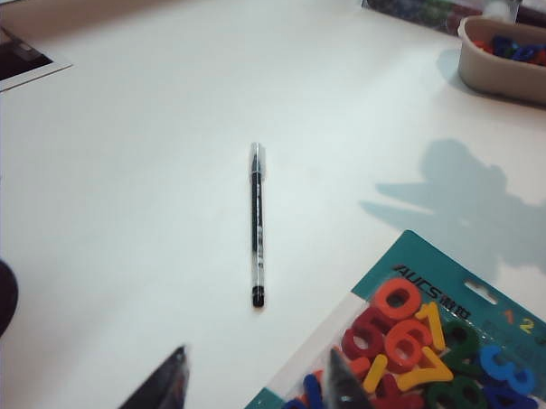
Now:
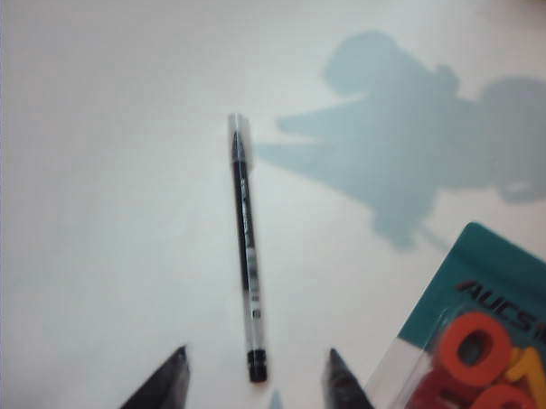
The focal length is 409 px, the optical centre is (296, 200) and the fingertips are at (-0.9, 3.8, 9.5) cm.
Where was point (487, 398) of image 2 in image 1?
[401, 326]
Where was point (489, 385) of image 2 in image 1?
[403, 319]
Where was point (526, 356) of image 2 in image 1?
[429, 306]
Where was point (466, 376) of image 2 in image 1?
[390, 312]
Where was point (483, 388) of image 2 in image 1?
[399, 320]
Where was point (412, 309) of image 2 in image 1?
[362, 277]
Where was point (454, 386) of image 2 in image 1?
[381, 317]
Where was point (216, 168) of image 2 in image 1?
[237, 176]
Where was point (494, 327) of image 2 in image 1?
[412, 289]
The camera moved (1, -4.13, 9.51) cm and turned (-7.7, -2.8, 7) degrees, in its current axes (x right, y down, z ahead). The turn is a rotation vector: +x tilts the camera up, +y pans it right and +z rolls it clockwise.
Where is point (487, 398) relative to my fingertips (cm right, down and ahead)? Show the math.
In image 1: (401, 326)
Lens distortion: small
Corrected for the turn = (401, 326) rotated by (7.7, 2.8, -7) degrees = (430, 255)
Shift in y = 255 − 398 = -143 px
Pixels from centre = 255 − 200 = 55 px
Depth = (focal length × move down − pixels from centre × move ahead) / shift = (409 × (-4.13) − 55 × 9.51) / (-143) = (-1689.17 − 523.05) / (-143) = -2212.22 / (-143) = 15.5 cm
Right of the camera = (x − centre x) × depth / focal length = (487 − 296) × 15.5 / 409 = 7.2 cm
Down from the camera = (y − centre y) × depth / focal length = (398 − 200) × 15.5 / 409 = 7.5 cm
From the fingertips = (right, down, depth) − fingertips = (7.2, 7.5, 15.5) − (-0.9, 3.8, 9.5) = (8.1, 3.7, 6.0) cm
Between the fingers? no
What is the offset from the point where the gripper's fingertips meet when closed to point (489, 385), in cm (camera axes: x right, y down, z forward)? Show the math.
In image 1: (403, 319)
Lens distortion: small
Corrected for the turn = (403, 319) rotated by (7.7, 2.8, -7) degrees = (432, 248)
Shift in y = 248 − 385 = -137 px
Pixels from centre = 248 − 200 = 48 px
Depth = (focal length × move down − pixels from centre × move ahead) / shift = (409 × (-4.13) − 48 × 9.51) / (-137) = (-1689.17 − 456.48) / (-137) = -2145.65 / (-137) = 15.7 cm
Right of the camera = (x − centre x) × depth / focal length = (489 − 296) × 15.7 / 409 = 7.4 cm
Down from the camera = (y − centre y) × depth / focal length = (385 − 200) × 15.7 / 409 = 7.1 cm
From the fingertips = (right, down, depth) − fingertips = (7.4, 7.1, 15.7) − (-0.9, 3.8, 9.5) = (8.3, 3.3, 6.2) cm
Between the fingers? no
